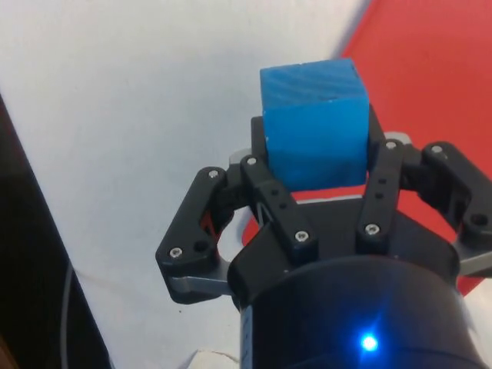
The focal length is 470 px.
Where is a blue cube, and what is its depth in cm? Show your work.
Pixel: (300, 141)
Opposite edges: (265, 130), (367, 120)
Size in pixels = √((367 - 265)² + (130 - 120)²) = 102 px
Real size ≈ 4.1 cm
Depth = focal length × real size / size in pixels = 470 × 4.1 / 102 = 18.9 cm
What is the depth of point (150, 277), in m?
0.568
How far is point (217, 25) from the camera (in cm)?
36.6
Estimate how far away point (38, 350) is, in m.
1.042
